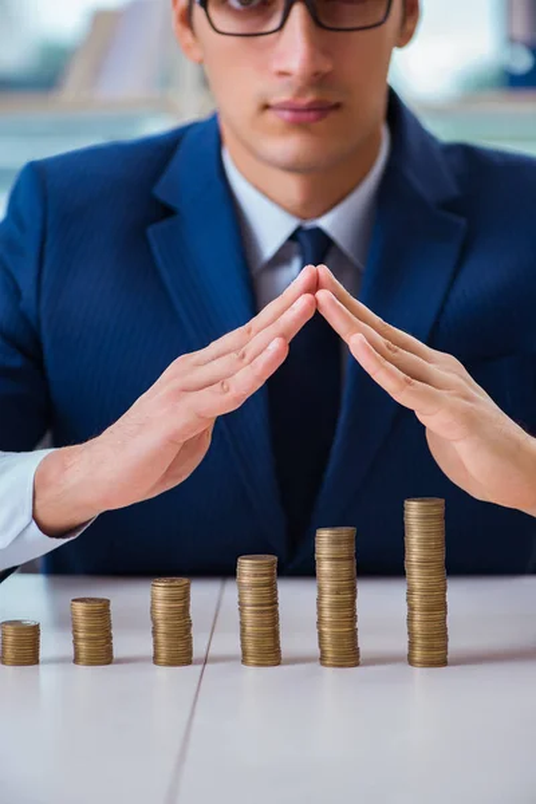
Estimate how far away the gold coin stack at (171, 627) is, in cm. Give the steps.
Opposite edges: (169, 577), (173, 666)
Physical size ≈ 5.5 cm
Size in pixels = sqrt((173 - 169)^2 + (666 - 577)^2) = 89 px
Focal length ≈ 2210 px
Depth = focal length * physical size / size in pixels = 2210 * 5.5 / 89 = 136.6 cm
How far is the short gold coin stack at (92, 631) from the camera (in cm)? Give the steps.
Opposite edges: (89, 597), (94, 666)
Physical size ≈ 4.3 cm
Size in pixels = sqrt((94 - 89)^2 + (666 - 597)^2) = 69 px
Depth = focal length * physical size / size in pixels = 2210 * 4.3 / 69 = 137.7 cm
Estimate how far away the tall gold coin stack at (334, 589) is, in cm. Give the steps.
Opposite edges: (334, 527), (339, 667)
Physical size ≈ 8.7 cm
Size in pixels = sqrt((339 - 334)^2 + (667 - 527)^2) = 140 px
Depth = focal length * physical size / size in pixels = 2210 * 8.7 / 140 = 137.3 cm
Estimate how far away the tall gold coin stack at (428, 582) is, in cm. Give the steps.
Opposite edges: (424, 499), (428, 667)
Physical size ≈ 10.4 cm
Size in pixels = sqrt((428 - 424)^2 + (667 - 499)^2) = 168 px
Depth = focal length * physical size / size in pixels = 2210 * 10.4 / 168 = 136.8 cm
